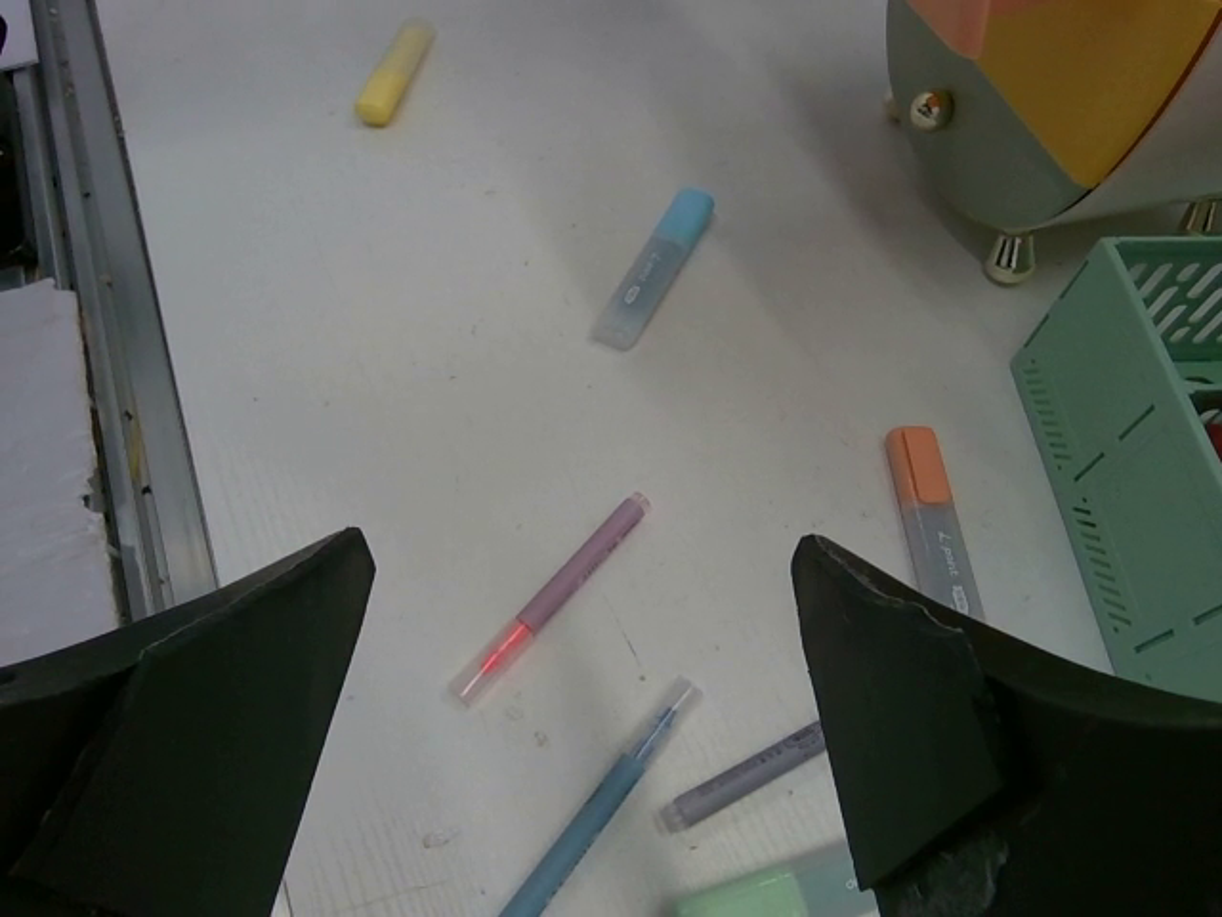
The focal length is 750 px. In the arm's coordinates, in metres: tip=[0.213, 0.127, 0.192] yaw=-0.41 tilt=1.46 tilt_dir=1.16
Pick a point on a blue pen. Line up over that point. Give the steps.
Blue pen: pixel (634, 304)
Where the gripper would land: (585, 749)
Error right in the picture ≈ 0.021 m
Error up in the picture ≈ 0.230 m
Picture right, in the arm's axes = (cos(yaw), sin(yaw)) = (cos(-0.41), sin(-0.41)) = (0.917, -0.399)
Picture up, in the arm's axes = (-sin(yaw), cos(yaw)) = (0.399, 0.917)
Move = error right · picture right + error up · picture up = 0.021 · (0.917, -0.399) + 0.230 · (0.399, 0.917) = (0.111, 0.203) m
New position = tip + move = (0.213, 0.127) + (0.111, 0.203) = (0.324, 0.330) m
Distance to move = √(0.111² + 0.203²) = 0.231 m
Lined up before the move (within 0.02 m)? 0.231 ≥ 0.02, so no
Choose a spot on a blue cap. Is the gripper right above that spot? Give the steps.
Blue cap: pixel (690, 214)
Where the gripper would land: (585, 749)
Error right in the picture ≈ 0.053 m
Error up in the picture ≈ 0.290 m
Picture right, in the arm's axes = (cos(yaw), sin(yaw)) = (cos(-0.41), sin(-0.41)) = (0.917, -0.399)
Picture up, in the arm's axes = (-sin(yaw), cos(yaw)) = (0.399, 0.917)
Move = error right · picture right + error up · picture up = 0.053 · (0.917, -0.399) + 0.290 · (0.399, 0.917) = (0.164, 0.245) m
New position = tip + move = (0.213, 0.127) + (0.164, 0.245) = (0.377, 0.372) m
Distance to move = √(0.164² + 0.245²) = 0.295 m
Lined up (within 0.02 m)? 0.295 ≥ 0.02, so no
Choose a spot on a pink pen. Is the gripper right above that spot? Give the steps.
Pink pen: pixel (548, 600)
Where the gripper would land: (585, 749)
Error right in the picture ≈ -0.017 m
Error up in the picture ≈ 0.060 m
Picture right, in the arm's axes = (cos(yaw), sin(yaw)) = (cos(-0.41), sin(-0.41)) = (0.917, -0.399)
Picture up, in the arm's axes = (-sin(yaw), cos(yaw)) = (0.399, 0.917)
Move = error right · picture right + error up · picture up = -0.017 · (0.917, -0.399) + 0.060 · (0.399, 0.917) = (0.008, 0.062) m
New position = tip + move = (0.213, 0.127) + (0.008, 0.062) = (0.221, 0.189) m
Distance to move = √(0.008² + 0.062²) = 0.063 m
Lined up (within 0.02 m)? 0.063 ≥ 0.02, so no
